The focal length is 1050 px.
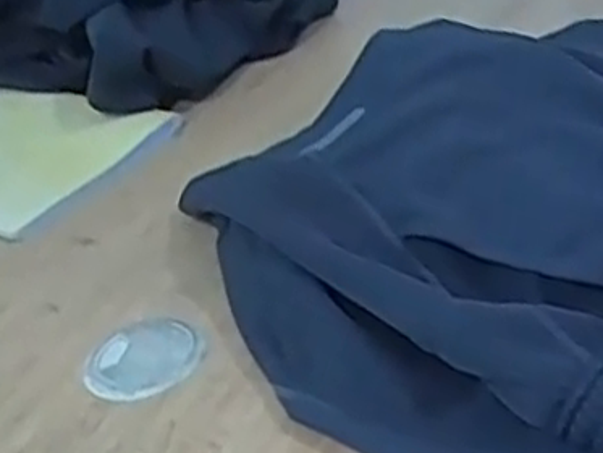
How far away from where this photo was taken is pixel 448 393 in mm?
502

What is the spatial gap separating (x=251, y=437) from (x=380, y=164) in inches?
7.23

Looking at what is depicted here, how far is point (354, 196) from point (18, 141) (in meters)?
0.36

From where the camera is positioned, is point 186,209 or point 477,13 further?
point 477,13

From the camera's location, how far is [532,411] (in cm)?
48.1

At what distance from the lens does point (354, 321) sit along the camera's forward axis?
54.7 centimetres

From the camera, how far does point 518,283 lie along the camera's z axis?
1.731ft

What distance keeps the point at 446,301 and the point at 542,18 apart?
1.864 ft

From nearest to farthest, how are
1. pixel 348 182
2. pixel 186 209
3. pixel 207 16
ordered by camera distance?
1. pixel 348 182
2. pixel 186 209
3. pixel 207 16

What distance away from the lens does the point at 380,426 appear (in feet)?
1.67

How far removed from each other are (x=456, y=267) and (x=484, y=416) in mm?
92

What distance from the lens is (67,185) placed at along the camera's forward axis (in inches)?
31.06

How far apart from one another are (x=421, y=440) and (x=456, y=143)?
19.9cm

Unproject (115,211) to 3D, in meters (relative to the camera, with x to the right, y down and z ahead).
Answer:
(-0.129, -0.011, 0.751)

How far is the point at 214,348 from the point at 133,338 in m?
0.05

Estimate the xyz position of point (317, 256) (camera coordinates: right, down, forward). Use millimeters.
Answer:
(9, 16, 575)

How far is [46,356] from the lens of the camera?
25.00 inches

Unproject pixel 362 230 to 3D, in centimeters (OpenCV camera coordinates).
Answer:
(3.5, 0.2, 58.7)

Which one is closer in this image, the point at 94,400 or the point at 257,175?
the point at 94,400

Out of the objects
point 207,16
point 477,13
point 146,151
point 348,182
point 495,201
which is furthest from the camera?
point 477,13

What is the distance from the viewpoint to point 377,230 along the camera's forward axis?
1.931ft

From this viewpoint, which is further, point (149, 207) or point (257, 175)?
point (149, 207)

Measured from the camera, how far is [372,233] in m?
0.59
